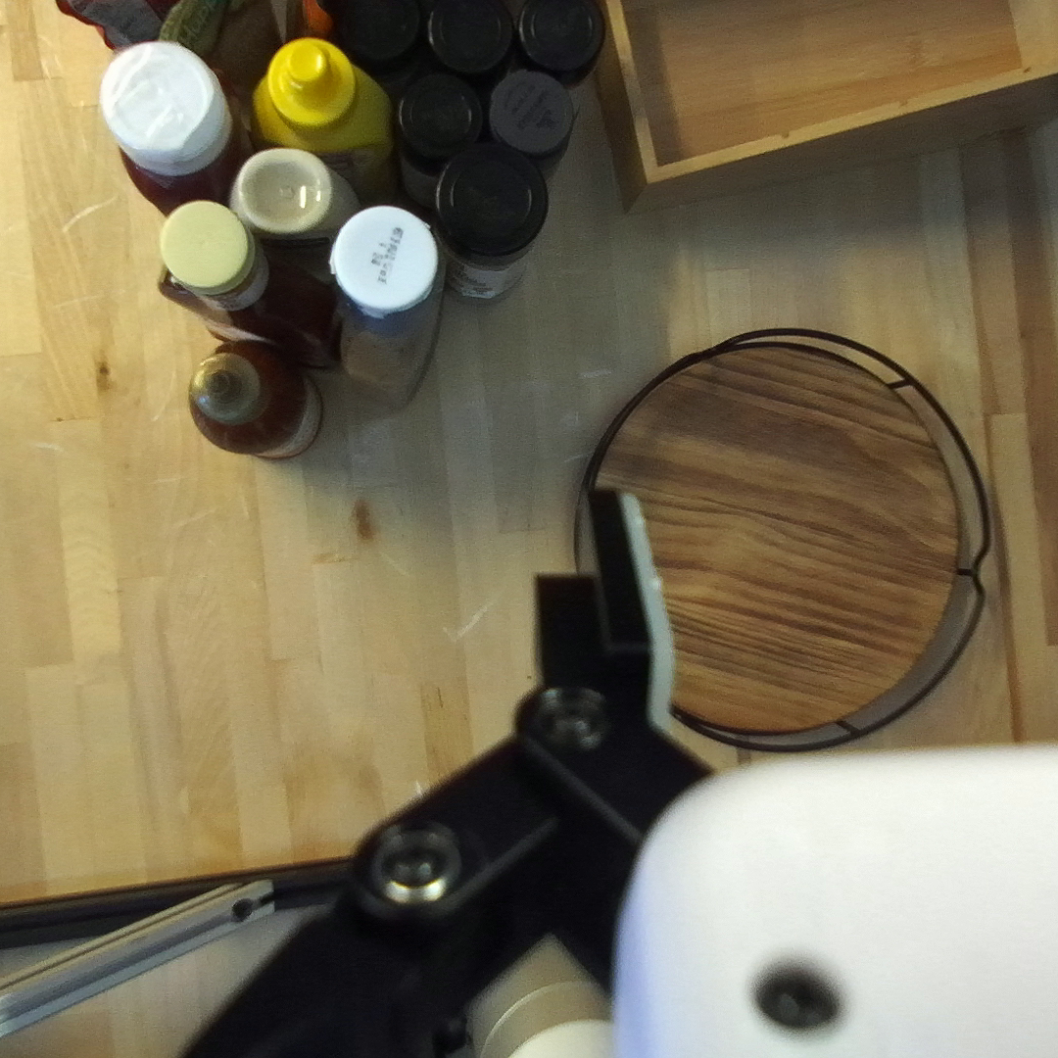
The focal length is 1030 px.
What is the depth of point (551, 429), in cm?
62.3
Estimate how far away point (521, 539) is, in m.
0.622
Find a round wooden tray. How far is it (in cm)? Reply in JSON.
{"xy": [773, 454], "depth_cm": 60.8}
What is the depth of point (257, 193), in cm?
47.5
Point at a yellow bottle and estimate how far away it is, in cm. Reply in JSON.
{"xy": [322, 104], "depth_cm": 47.7}
